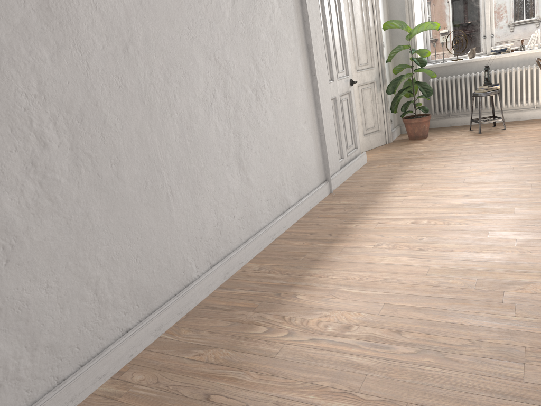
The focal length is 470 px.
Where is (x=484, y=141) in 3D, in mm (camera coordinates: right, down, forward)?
(2653, -812, 5801)

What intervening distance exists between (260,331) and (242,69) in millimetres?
1916

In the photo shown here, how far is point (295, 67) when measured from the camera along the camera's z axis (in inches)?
164

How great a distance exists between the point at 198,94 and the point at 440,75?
5.12 meters

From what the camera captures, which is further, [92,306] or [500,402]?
[92,306]

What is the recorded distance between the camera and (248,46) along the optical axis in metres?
3.50

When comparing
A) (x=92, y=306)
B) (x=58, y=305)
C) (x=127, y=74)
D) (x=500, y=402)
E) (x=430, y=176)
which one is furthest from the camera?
(x=430, y=176)

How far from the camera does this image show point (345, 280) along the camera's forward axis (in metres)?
2.89

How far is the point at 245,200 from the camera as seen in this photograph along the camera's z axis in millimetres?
3462

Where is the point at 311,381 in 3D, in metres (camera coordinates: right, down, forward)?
(0.18, 0.76, 2.05)

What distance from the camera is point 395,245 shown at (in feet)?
10.8

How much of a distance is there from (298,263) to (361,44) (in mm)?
3953

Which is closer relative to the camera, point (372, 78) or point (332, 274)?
point (332, 274)

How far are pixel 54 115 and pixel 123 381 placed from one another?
1.30 meters

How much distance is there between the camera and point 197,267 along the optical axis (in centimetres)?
297

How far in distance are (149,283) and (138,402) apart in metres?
0.68

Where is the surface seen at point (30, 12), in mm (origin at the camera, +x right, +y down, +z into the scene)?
(-1029, -833, 2007)

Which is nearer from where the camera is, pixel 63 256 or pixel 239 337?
pixel 63 256

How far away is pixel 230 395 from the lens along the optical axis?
2050 mm

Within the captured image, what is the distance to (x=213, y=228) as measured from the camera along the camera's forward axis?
3124 mm

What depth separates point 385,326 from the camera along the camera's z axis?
7.71 feet

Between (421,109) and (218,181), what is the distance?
13.9 feet

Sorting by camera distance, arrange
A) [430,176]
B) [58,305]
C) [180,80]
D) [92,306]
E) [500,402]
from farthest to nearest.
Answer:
[430,176] → [180,80] → [92,306] → [58,305] → [500,402]
